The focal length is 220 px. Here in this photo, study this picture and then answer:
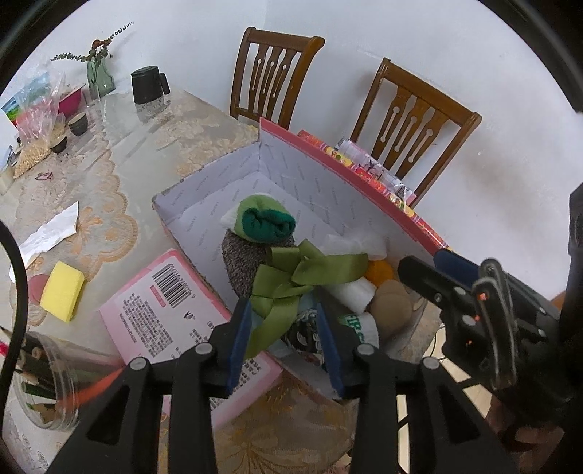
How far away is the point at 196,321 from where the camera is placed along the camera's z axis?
152 mm

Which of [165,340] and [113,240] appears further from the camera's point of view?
[113,240]

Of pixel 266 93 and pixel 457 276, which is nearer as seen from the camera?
pixel 457 276

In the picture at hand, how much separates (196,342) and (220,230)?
5.70 inches

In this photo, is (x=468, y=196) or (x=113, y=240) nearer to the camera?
(x=113, y=240)

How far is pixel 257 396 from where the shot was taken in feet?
0.431

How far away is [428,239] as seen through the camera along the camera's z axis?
0.573 ft

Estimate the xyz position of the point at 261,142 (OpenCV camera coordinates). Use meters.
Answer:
(-0.027, -0.143, 0.274)

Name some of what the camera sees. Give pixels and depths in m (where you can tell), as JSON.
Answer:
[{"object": "open box", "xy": [204, 190], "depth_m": 0.269}, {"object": "green ribbon", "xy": [302, 277], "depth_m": 0.181}, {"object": "yellow sponge", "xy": [62, 292]}, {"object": "rolled green sock", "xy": [264, 219], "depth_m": 0.173}]

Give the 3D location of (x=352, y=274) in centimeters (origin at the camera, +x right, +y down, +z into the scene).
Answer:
(6.3, 2.3, 19.0)

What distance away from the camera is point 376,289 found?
200 mm

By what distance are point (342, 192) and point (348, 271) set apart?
0.093 m

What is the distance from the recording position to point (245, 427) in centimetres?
15.5

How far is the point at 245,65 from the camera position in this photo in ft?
2.581

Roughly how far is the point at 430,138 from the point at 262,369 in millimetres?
825

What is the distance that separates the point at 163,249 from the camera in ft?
0.783

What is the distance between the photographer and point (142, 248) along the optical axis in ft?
0.770

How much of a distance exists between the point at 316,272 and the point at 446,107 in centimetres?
76.2
